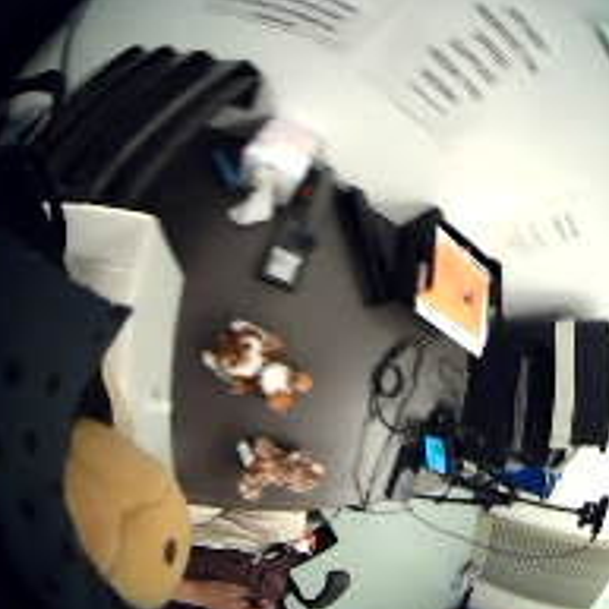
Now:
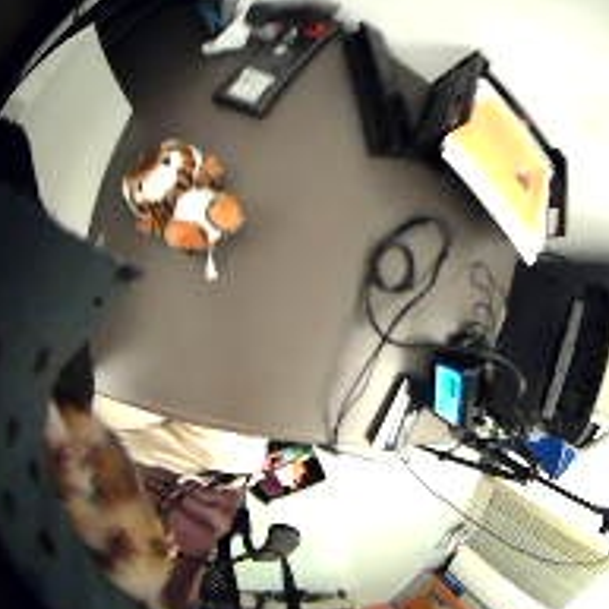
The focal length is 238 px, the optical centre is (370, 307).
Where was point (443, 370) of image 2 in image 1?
[429, 439]
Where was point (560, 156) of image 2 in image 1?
[495, 264]
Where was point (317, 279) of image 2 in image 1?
[344, 399]
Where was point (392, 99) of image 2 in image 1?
[376, 255]
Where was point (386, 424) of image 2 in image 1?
[398, 482]
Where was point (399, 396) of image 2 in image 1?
[403, 462]
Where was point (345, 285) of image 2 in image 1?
[361, 399]
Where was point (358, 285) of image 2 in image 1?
[369, 397]
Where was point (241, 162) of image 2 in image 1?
[287, 329]
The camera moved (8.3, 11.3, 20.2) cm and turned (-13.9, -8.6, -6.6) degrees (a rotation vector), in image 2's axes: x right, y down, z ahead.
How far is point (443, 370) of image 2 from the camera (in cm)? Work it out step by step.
Same point in image 1: (429, 439)
Lens distortion: too large to triangulate
Estimated depth ≈ 41.1 cm
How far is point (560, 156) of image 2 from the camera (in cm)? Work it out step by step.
Same point in image 1: (495, 264)
Lens distortion: too large to triangulate
Estimated depth ≈ 41.6 cm
